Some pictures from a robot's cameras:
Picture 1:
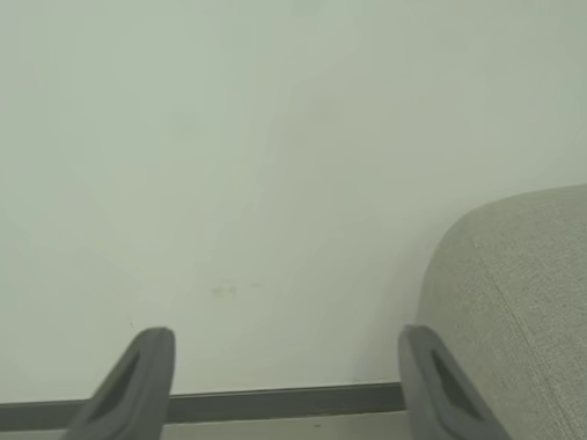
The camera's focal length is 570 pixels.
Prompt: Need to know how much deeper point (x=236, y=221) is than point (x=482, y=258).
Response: 187 mm.

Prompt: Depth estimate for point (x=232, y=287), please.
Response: 665 mm.

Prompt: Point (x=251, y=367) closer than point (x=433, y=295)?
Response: No.

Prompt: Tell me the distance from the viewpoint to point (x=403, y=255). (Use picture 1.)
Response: 635 mm.

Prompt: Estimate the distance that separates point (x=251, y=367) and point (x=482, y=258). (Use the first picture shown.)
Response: 367 mm.

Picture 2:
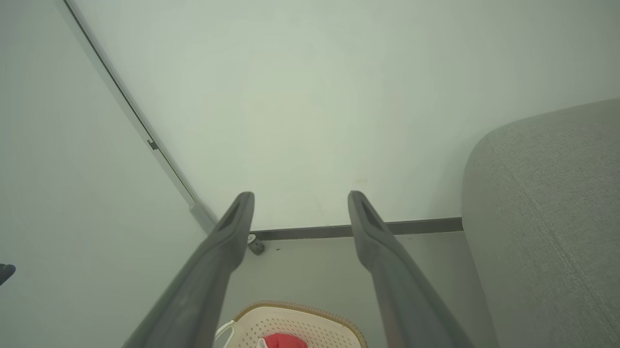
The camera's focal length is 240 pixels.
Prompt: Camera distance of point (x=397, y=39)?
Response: 432 mm.

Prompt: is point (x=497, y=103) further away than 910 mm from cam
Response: No.

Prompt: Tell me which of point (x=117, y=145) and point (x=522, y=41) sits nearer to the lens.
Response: Point (x=522, y=41).

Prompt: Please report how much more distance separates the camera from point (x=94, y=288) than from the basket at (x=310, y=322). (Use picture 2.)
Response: 111 mm.

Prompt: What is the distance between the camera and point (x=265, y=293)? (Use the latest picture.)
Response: 696 mm.

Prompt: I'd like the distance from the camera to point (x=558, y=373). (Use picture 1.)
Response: 302 mm.

